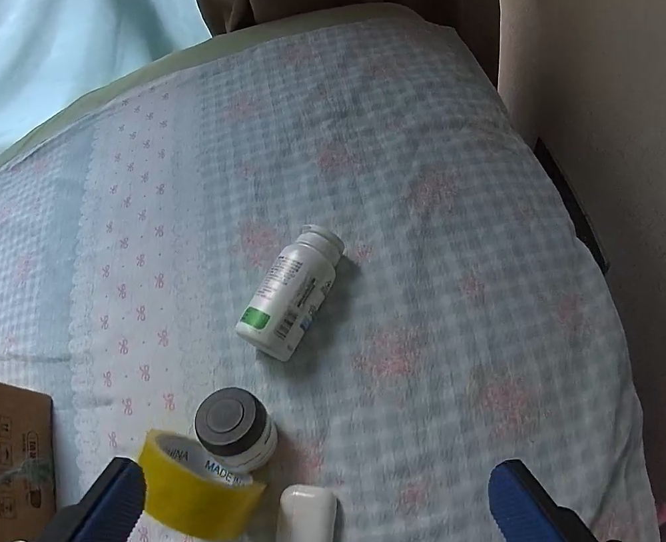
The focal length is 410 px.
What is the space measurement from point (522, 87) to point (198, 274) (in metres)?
0.61

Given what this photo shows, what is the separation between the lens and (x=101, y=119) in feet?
1.78

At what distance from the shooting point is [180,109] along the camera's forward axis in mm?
505

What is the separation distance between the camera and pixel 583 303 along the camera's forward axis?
1.011 ft

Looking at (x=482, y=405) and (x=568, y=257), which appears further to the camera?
(x=568, y=257)

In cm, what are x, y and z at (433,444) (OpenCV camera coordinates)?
(7.6, 12.5, 27.6)

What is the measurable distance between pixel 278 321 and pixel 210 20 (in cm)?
62.8

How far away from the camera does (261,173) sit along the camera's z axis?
0.42m

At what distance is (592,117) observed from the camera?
44.6cm

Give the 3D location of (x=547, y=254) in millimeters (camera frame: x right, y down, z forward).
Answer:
(192, -22, 334)

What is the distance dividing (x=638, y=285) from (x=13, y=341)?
79.7cm

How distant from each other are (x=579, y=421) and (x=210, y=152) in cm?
45.7

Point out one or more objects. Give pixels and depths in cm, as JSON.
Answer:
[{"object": "black-lidded jar", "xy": [237, 429], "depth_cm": 26.1}, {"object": "yellow tape roll", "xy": [200, 495], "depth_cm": 21.6}, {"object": "white earbud case", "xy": [307, 522], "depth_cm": 25.4}, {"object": "cardboard box", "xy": [14, 459], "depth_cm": 27.4}, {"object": "white pill bottle", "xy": [290, 302], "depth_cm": 30.6}]

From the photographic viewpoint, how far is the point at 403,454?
278mm

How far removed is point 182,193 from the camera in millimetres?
432

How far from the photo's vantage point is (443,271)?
13.21 inches

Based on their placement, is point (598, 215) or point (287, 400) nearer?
point (287, 400)

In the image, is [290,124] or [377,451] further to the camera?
[290,124]
